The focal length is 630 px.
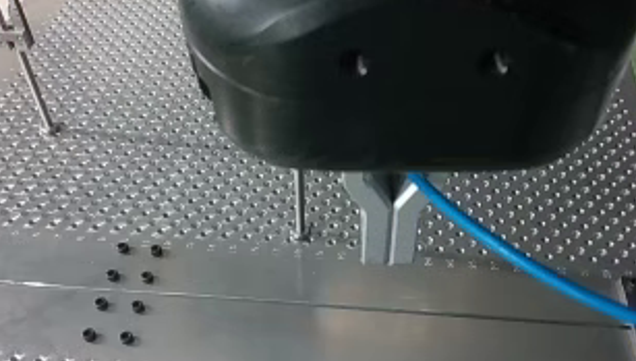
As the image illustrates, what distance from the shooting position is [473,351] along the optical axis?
0.501 m

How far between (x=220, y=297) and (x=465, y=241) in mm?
229

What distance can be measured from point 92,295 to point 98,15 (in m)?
0.449

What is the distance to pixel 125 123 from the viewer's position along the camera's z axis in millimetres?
701

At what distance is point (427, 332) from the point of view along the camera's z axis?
51.4cm

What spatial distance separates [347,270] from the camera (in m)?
0.559

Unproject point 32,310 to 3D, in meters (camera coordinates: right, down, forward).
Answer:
(-0.238, 0.108, 0.531)

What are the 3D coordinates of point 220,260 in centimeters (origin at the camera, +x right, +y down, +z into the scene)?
(-8.8, 7.2, 56.8)

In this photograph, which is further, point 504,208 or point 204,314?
point 504,208

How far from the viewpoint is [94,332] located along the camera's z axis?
1.675ft

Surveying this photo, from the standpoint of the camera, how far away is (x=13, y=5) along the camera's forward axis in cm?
57.9

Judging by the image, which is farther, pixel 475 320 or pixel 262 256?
pixel 262 256

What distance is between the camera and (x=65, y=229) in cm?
59.3

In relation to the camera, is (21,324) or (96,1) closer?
(21,324)

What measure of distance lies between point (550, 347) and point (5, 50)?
2.308 ft

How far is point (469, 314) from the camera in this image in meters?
0.527

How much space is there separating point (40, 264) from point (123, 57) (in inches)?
12.38

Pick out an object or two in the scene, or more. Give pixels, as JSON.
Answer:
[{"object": "blue cable", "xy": [539, 270]}]
